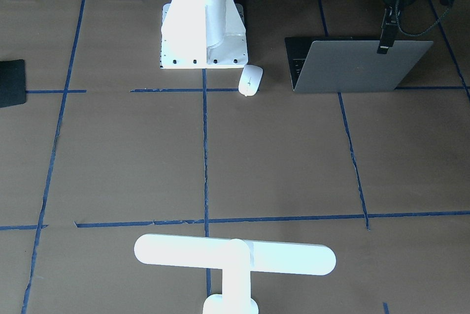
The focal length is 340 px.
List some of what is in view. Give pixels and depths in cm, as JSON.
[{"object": "grey laptop", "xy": [320, 64], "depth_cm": 87.5}, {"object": "white computer mouse", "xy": [250, 78], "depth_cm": 99.2}]
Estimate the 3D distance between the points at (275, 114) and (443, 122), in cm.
49.1
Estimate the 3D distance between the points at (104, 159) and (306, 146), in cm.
54.3
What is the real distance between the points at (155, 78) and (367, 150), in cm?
64.4
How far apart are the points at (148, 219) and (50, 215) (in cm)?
23.5
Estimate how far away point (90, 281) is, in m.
0.77
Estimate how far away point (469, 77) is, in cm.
106.7
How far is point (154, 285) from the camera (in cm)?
77.0
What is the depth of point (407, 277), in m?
0.80
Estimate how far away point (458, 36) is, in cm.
113.2
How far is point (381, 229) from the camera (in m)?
0.85
